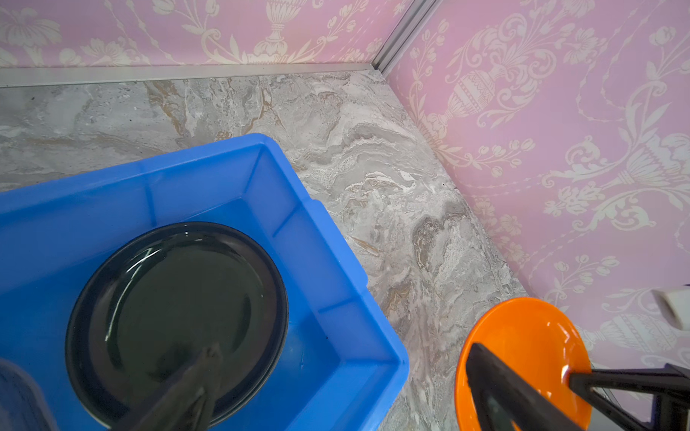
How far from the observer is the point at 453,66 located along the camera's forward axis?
21.92 inches

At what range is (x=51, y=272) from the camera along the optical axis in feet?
0.64

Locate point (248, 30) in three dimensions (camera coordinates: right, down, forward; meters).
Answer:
(-0.142, -0.255, 0.370)

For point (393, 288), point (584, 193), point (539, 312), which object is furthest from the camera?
point (584, 193)

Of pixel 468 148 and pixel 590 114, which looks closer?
pixel 590 114

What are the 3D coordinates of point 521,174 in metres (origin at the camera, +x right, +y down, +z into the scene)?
(0.377, -0.082, 0.544)

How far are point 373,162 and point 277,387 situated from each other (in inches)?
13.73

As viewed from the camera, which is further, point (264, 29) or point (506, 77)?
point (506, 77)

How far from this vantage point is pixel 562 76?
0.45 m

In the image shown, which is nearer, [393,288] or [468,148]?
[393,288]

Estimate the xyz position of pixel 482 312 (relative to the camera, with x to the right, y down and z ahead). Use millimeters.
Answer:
(244, 162, 453)

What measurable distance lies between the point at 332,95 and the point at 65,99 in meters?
0.36

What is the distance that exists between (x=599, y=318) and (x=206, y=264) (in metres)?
0.75

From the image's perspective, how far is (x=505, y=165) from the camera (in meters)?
0.56

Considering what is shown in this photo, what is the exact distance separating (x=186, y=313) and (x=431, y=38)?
0.66 m

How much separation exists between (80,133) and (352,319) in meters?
0.32

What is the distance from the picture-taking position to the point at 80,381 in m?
0.16

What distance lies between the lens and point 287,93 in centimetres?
41.6

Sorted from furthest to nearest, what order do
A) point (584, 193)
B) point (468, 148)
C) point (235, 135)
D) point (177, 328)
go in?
point (468, 148) → point (584, 193) → point (235, 135) → point (177, 328)

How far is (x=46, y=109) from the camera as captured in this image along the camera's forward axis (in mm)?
241

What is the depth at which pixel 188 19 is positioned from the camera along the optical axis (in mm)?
310

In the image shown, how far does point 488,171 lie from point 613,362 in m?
0.47

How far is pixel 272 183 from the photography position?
0.25 m
